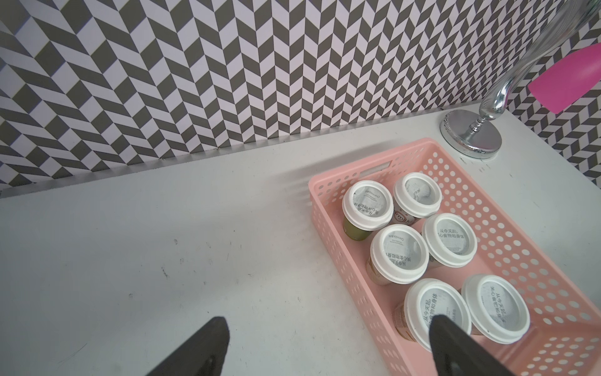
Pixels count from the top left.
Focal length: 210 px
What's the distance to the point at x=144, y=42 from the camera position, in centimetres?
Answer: Depth: 26.9 centimetres.
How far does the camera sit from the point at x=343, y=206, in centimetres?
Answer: 30.1 centimetres, roughly.
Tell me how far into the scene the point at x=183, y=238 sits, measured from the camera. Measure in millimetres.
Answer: The camera is 317 millimetres from the point at x=183, y=238.
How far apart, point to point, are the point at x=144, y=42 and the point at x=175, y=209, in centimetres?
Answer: Close to 21.5 centimetres.
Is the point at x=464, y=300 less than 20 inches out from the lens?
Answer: Yes.
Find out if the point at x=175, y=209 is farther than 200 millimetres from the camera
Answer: Yes.
